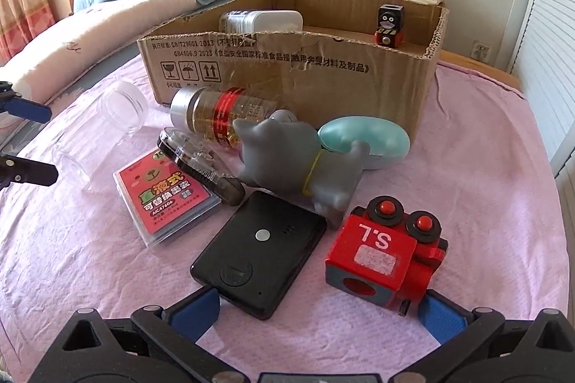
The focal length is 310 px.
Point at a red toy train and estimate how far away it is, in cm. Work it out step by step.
Pixel: (384, 258)
Edge pixels: (339, 230), (433, 273)
Apparent size = sqrt((433 - 339)^2 + (273 - 230)^2) = 103 px
True size ≈ 4.8 cm
Depth = focal length * true size / apparent size = 310 * 4.8 / 103 = 14.4 cm
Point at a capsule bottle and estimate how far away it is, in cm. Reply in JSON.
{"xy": [223, 112], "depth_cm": 18.7}
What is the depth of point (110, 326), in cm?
7.4
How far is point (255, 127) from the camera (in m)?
0.149
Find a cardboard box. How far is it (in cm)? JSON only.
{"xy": [289, 64], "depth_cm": 18.6}
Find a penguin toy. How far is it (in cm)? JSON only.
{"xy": [390, 25], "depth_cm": 29.6}
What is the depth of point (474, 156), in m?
0.220
